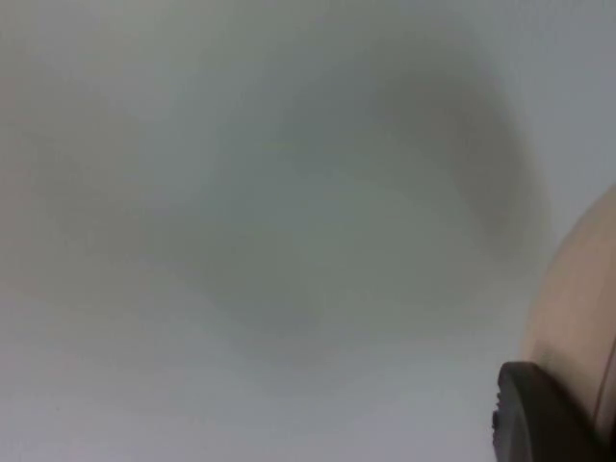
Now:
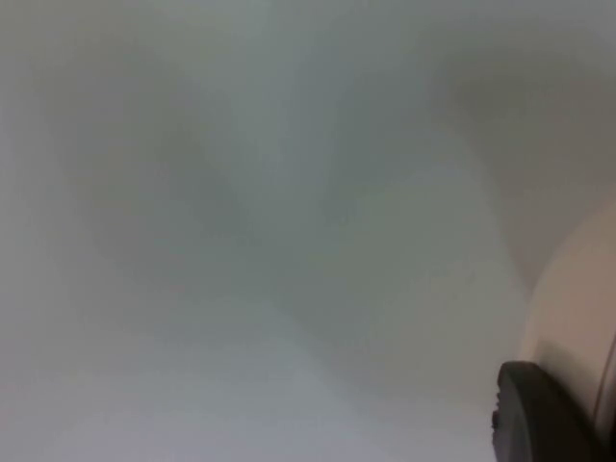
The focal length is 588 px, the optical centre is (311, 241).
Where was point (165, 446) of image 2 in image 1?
[97, 375]
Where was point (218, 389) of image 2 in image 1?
[153, 322]
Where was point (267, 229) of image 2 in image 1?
[206, 174]
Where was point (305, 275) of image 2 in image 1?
[239, 219]
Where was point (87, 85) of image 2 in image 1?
[40, 29]
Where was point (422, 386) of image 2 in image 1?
[337, 323]
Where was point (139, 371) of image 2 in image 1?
[75, 303]
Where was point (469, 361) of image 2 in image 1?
[378, 302]
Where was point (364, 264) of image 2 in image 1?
[292, 211]
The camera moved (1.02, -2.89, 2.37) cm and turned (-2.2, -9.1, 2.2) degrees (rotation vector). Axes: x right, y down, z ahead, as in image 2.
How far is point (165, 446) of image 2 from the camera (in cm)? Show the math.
Match in image 1: (97, 375)
Lens distortion: small
With the camera's turn undone = (97, 375) rotated by (2.2, 9.1, -2.2) degrees = (204, 352)
Disparity in y = 352 − 446 = -94 px
Pixels from centre = 352 − 241 = 111 px
Depth = (focal length × move down − pixels from centre × move ahead) / disparity = (588 × (-2.89) − 111 × 2.37) / (-94) = (-1699.32 − 263.07) / (-94) = -1962.39 / (-94) = 20.9 cm
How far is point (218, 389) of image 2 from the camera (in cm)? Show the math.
Match in image 1: (153, 322)
Lens distortion: small
With the camera's turn undone = (153, 322) rotated by (2.2, 9.1, -2.2) degrees = (253, 301)
Disparity in y = 301 − 389 = -88 px
Pixels from centre = 301 − 241 = 60 px
Depth = (focal length × move down − pixels from centre × move ahead) / disparity = (588 × (-2.89) − 60 × 2.37) / (-88) = (-1699.32 − 142.2) / (-88) = -1841.52 / (-88) = 20.9 cm
